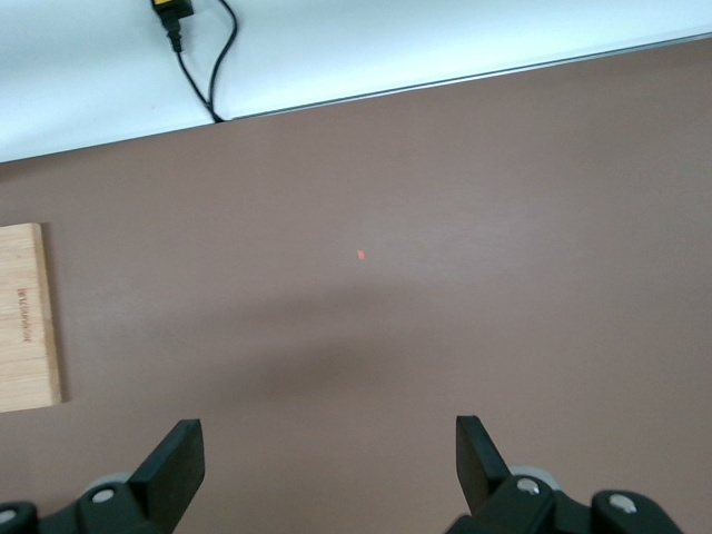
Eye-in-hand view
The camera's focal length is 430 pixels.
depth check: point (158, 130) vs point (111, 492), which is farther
point (158, 130)
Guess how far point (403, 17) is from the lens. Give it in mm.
534 millimetres
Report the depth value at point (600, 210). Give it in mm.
512 millimetres
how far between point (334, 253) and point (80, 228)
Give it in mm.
337 millimetres
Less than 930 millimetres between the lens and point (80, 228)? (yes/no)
yes
